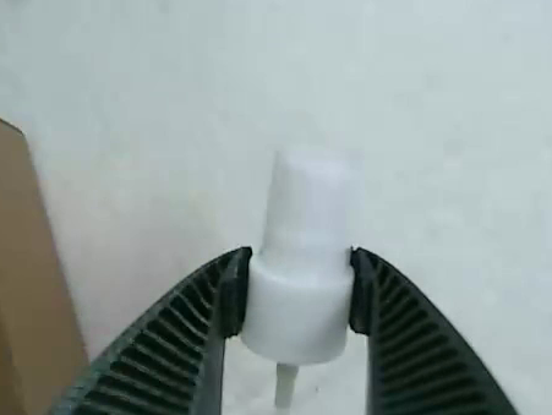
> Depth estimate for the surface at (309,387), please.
21.8 cm
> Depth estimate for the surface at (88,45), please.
26.3 cm
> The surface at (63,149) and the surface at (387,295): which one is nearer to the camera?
The surface at (387,295)
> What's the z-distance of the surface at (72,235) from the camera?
24.9 cm
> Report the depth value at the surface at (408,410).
8.7 cm
